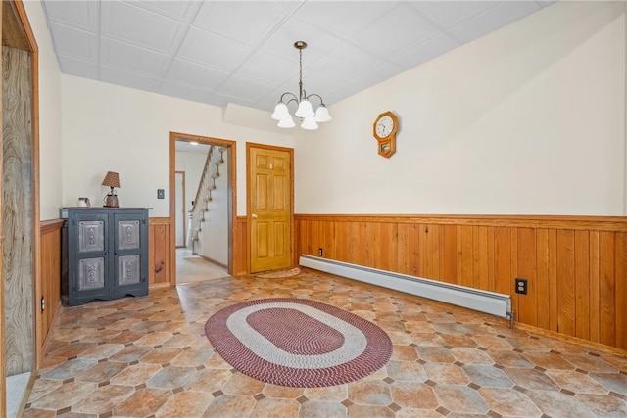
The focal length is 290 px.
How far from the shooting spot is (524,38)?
101 inches

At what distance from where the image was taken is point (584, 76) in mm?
2273

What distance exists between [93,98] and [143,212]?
1.57 meters

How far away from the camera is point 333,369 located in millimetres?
1950

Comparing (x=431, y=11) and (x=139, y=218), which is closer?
(x=431, y=11)

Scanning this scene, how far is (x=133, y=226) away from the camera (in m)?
3.56

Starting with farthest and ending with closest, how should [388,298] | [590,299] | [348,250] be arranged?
[348,250]
[388,298]
[590,299]

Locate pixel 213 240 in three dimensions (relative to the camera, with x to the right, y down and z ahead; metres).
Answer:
(-2.02, 0.63, 5.85)

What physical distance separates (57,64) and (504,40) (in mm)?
4567

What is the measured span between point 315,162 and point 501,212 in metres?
2.91

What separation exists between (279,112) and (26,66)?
1786mm

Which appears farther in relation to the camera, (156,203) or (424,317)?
(156,203)

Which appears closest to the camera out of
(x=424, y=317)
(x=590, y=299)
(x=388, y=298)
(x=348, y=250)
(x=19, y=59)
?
(x=19, y=59)

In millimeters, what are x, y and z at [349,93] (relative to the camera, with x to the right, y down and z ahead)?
(510, -1649, 4156)

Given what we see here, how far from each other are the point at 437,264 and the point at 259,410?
2437 millimetres

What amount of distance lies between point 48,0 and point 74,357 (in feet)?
8.98

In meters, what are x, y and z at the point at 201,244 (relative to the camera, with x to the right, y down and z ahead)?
(-2.53, 0.79, 6.56)

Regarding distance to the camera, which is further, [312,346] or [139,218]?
[139,218]

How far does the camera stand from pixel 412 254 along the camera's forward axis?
3510 mm

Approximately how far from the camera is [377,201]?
3922 millimetres

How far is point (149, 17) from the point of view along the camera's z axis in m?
2.50

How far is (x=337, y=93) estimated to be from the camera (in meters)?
4.15

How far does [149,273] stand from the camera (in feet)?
12.9
